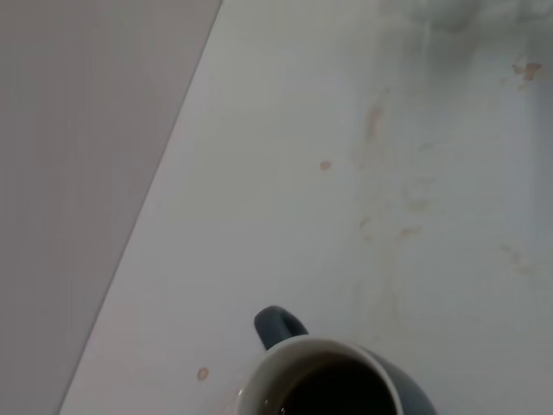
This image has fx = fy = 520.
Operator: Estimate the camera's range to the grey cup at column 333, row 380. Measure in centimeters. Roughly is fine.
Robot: ~30 cm
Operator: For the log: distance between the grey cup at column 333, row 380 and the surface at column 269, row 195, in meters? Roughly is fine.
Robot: ~0.17 m
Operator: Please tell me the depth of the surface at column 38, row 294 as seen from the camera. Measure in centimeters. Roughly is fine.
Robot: ~38 cm
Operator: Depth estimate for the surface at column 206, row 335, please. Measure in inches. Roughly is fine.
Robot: ~15 in
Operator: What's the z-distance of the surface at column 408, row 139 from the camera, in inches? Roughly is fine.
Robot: ~15 in
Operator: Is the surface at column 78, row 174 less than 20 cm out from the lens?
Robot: no
